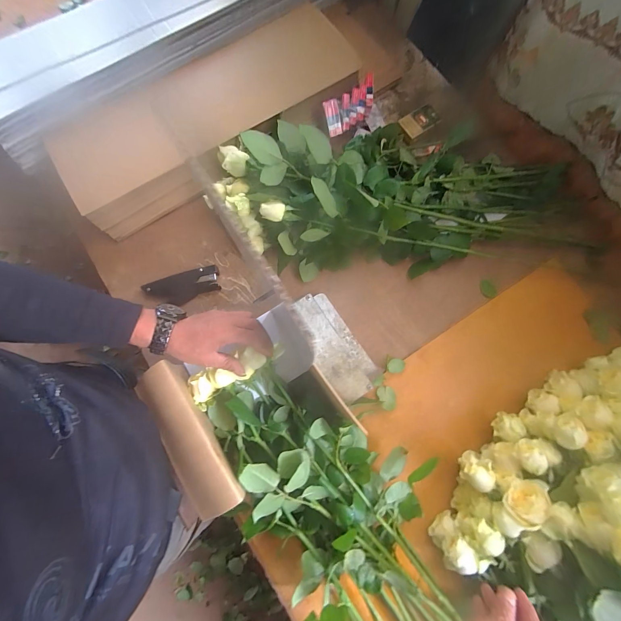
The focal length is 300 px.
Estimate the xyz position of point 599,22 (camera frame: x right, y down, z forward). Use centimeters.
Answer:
(46.3, -46.0, 47.2)

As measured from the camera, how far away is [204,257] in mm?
622

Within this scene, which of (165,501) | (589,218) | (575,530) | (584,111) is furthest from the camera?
(589,218)

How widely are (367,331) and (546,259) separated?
1.312 ft

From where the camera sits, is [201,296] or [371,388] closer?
[371,388]

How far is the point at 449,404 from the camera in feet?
1.86

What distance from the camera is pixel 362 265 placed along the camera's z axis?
0.61 metres

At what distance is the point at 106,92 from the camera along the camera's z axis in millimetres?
630

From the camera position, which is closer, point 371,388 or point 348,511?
point 348,511

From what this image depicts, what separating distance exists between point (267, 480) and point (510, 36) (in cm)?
93.0

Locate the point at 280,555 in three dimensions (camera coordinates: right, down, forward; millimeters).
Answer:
(-54, 433, 521)

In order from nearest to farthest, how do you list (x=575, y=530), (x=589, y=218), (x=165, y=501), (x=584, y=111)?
(x=165, y=501) → (x=575, y=530) → (x=584, y=111) → (x=589, y=218)

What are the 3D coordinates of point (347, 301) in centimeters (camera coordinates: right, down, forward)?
(7.6, -1.8, 60.5)

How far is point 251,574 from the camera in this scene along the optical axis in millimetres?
1128

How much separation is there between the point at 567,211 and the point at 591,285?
16.5 centimetres

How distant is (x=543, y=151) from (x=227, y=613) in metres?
1.76

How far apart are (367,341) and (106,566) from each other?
0.47 m

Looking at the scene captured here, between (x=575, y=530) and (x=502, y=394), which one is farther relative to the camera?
(x=502, y=394)

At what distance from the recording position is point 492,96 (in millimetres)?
672

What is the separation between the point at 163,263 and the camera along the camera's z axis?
62.0 cm

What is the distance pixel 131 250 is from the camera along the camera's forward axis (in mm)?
630

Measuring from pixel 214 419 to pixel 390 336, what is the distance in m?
0.36

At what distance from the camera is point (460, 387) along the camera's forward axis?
0.58 metres
